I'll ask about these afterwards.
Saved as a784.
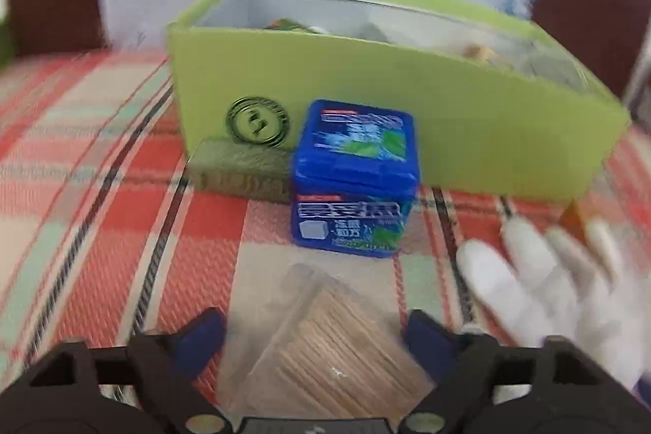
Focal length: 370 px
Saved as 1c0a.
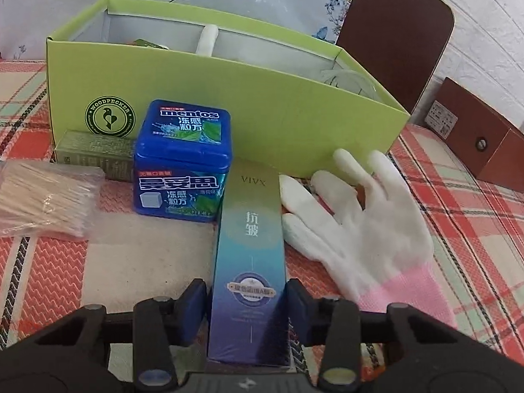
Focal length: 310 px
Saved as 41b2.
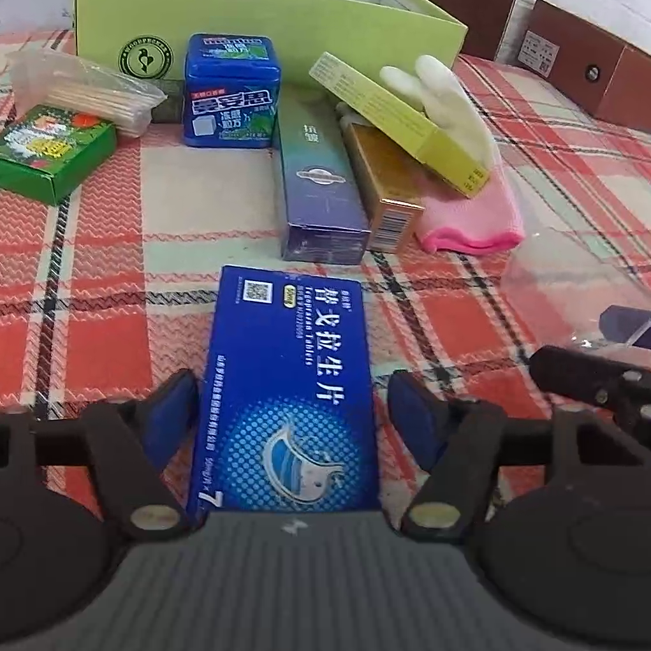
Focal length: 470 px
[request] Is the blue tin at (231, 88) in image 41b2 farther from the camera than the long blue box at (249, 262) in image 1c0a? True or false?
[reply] True.
